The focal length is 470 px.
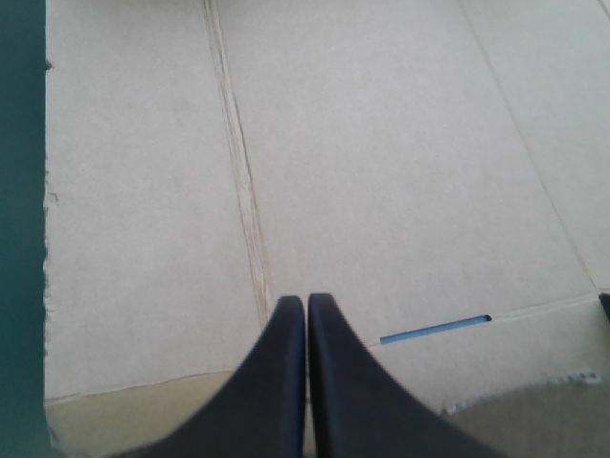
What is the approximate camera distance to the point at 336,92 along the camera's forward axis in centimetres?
30.4

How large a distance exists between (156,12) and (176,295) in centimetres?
19.8

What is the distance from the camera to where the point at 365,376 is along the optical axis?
0.081 m

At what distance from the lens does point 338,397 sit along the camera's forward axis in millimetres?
74

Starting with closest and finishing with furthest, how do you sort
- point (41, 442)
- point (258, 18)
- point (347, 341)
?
point (347, 341)
point (41, 442)
point (258, 18)

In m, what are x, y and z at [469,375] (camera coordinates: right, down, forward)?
(0.084, 0.075, 0.250)

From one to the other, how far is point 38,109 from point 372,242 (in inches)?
8.77

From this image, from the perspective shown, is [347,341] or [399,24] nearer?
[347,341]

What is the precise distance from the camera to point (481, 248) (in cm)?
27.1

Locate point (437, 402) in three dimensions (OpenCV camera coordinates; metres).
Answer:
(0.066, 0.087, 0.245)

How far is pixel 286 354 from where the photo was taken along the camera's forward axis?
8.9cm

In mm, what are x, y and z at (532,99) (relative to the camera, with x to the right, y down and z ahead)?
(147, -84, 305)

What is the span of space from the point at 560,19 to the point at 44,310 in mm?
376

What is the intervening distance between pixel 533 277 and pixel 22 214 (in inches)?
11.44

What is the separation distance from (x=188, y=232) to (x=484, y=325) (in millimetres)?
170

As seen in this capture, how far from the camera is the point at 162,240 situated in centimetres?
27.0

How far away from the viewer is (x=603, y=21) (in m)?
0.328

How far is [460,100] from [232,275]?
7.17 inches

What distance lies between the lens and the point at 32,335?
0.251 meters

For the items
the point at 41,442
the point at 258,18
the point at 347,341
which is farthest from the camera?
the point at 258,18

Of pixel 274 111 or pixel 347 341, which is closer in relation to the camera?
pixel 347 341

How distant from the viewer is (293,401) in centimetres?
7.4

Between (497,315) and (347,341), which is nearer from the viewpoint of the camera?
(347,341)
